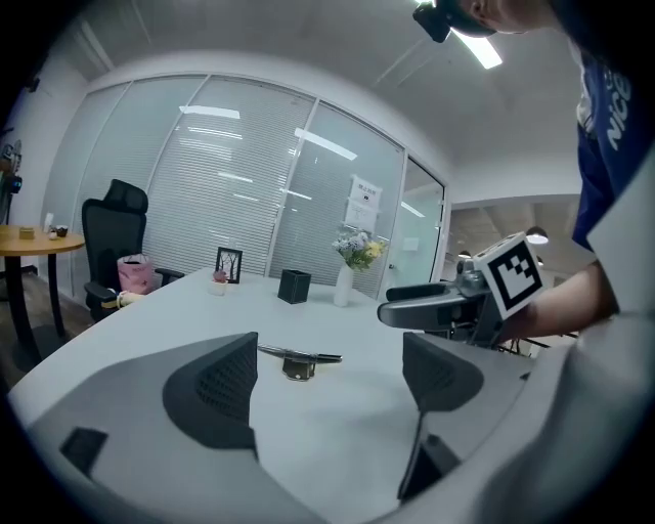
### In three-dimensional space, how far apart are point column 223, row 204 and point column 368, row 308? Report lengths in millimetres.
1143 millimetres

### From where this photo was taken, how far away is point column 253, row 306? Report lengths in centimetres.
45.7 centimetres

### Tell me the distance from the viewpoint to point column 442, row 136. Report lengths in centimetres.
172.2 centimetres

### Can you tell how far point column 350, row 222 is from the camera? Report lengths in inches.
51.5 inches

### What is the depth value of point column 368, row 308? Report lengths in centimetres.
71.7 centimetres

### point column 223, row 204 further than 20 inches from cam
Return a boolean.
true

